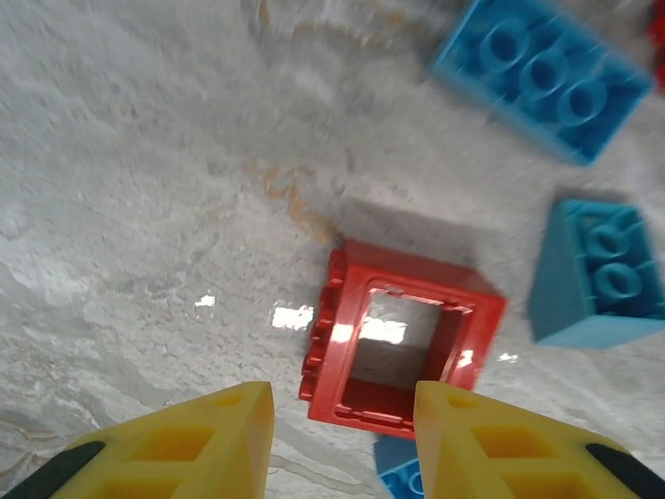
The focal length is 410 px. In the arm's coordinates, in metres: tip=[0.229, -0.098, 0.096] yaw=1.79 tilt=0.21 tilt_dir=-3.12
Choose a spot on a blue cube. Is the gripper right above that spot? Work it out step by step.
Blue cube: pixel (527, 61)
Going straight down, the gripper lands at: (337, 316)
Error right in the image: about 0.060 m
Error up in the image: about 0.083 m
Image right, in the arm's axes = (cos(yaw), sin(yaw)) = (cos(1.79), sin(1.79)) = (-0.217, 0.976)
Image up, in the arm's axes = (-sin(yaw), cos(yaw)) = (-0.976, -0.217)
Move = error right * image right + error up * image up = 0.060 * (-0.217, 0.976) + 0.083 * (-0.976, -0.217) = (-0.094, 0.041) m
Goal = tip + move = (0.229, -0.098) + (-0.094, 0.041) = (0.135, -0.057) m
Distance to move = sqrt((-0.094)^2 + 0.041^2) = 0.103 m
Lined up (within 0.02 m)? 0.103 >= 0.02, so no
